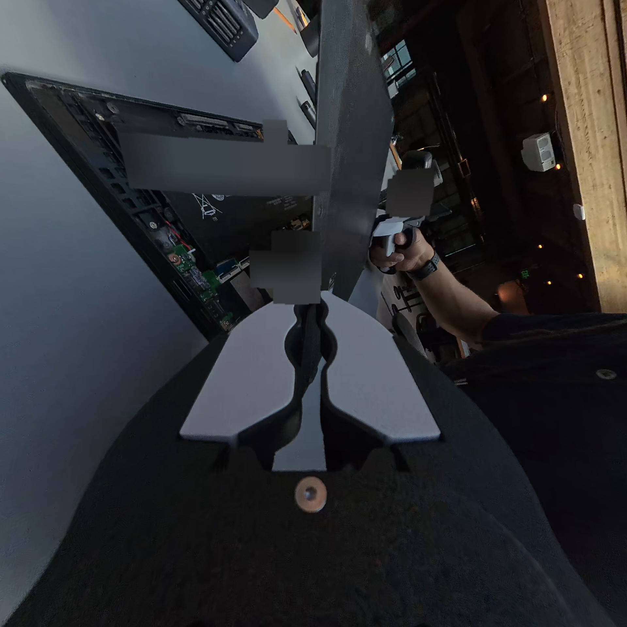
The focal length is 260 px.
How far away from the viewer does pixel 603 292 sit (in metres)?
4.346

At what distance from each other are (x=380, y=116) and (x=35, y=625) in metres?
0.244

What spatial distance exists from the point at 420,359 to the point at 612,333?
410 mm

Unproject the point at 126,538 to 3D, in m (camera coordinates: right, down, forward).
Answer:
(-0.031, 0.037, 0.043)

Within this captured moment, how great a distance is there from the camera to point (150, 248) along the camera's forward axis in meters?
0.141

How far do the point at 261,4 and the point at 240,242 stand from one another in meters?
0.499

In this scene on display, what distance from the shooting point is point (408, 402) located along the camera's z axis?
2.78 inches

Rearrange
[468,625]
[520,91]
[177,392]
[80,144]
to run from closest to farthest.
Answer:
[468,625] < [177,392] < [80,144] < [520,91]

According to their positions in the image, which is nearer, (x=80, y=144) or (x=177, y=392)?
(x=177, y=392)

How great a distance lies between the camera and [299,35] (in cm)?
68.9

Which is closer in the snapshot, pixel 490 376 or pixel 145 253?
pixel 145 253

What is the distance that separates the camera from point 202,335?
0.531 ft

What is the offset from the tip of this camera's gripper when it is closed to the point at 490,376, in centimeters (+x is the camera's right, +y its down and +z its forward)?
(24.2, 9.6, 21.4)

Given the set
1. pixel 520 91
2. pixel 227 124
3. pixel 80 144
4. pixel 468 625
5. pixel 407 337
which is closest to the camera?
pixel 468 625

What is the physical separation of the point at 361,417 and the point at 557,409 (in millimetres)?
334

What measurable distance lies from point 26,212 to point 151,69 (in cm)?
16.4

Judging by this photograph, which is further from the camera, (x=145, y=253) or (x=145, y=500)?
(x=145, y=253)

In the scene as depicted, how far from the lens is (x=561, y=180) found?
436.5 centimetres

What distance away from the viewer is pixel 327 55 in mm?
92

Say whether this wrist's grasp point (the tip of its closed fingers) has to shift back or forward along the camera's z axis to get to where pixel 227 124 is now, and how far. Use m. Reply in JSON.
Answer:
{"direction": "forward", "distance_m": 0.104}

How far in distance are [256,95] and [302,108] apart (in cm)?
18.2

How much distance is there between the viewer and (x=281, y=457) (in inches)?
7.09

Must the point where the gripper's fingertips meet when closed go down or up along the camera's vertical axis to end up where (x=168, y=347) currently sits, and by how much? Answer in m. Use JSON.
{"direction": "down", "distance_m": 0.028}

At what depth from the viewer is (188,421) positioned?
0.216ft

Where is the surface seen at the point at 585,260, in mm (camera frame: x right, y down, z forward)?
(4526, -885, 4385)

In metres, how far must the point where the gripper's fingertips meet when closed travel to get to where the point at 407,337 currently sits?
0.472

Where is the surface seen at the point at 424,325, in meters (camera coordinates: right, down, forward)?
(1.616, 0.178, 3.823)
